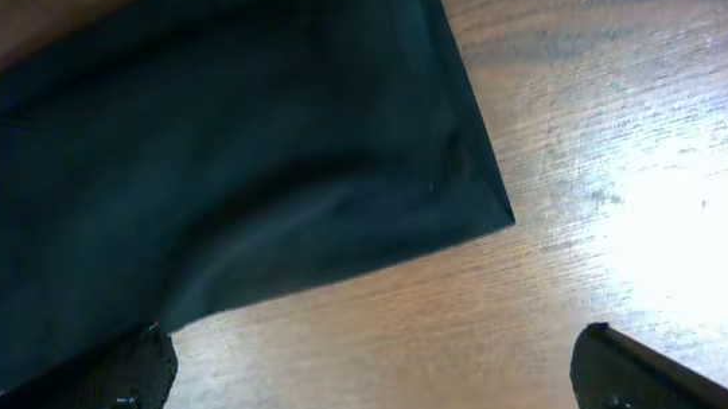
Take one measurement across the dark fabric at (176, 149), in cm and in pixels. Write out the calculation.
Physical span ≈ 13.1 cm
Opposite edges: (129, 4), (228, 307)
Span in pixels = √((228 - 129)² + (307 - 4)²) = 319 px
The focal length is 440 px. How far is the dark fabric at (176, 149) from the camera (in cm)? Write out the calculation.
Depth = focal length × physical span / span in pixels = 440 × 13.1 / 319 = 18.1 cm
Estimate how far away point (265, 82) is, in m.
0.156
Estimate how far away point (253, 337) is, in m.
0.215
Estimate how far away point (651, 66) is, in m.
0.146
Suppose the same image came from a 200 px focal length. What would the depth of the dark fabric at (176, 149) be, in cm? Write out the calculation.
Depth = focal length × physical span / span in pixels = 200 × 13.1 / 319 = 8.2 cm
